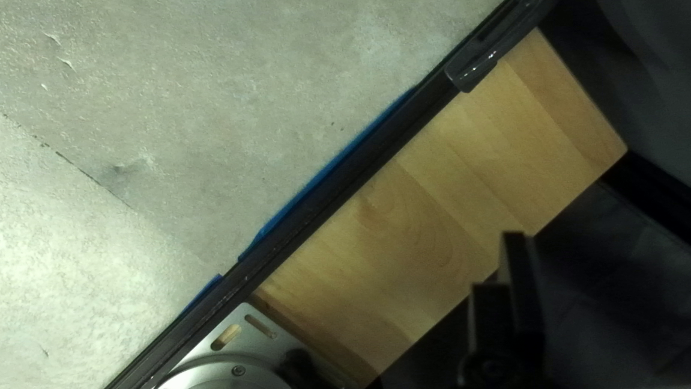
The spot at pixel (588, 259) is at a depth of 73.2 cm.
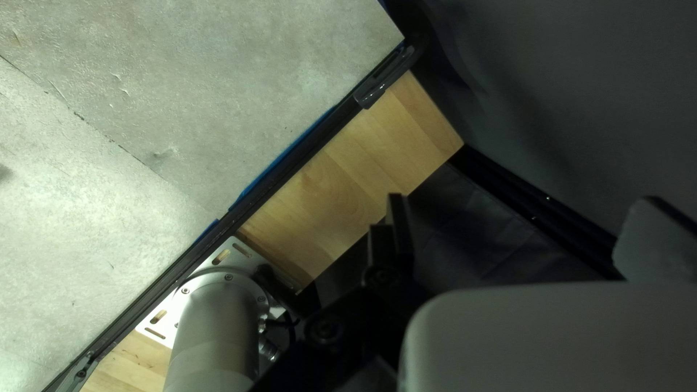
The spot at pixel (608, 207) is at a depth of 47.2 cm.
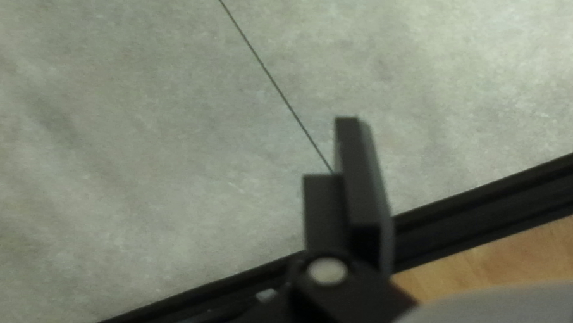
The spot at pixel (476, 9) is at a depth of 26.6 cm.
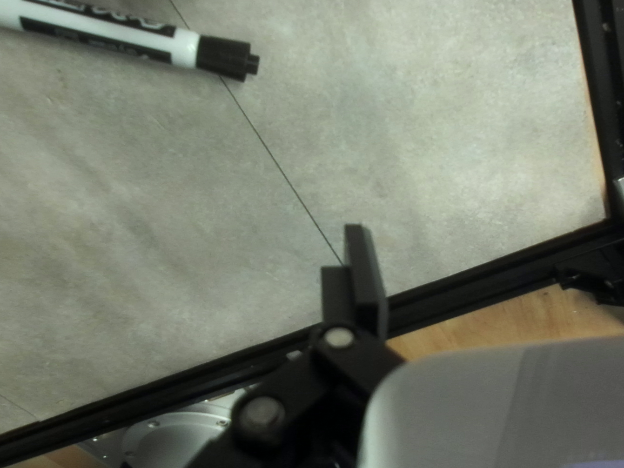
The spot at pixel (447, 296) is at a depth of 32.0 cm.
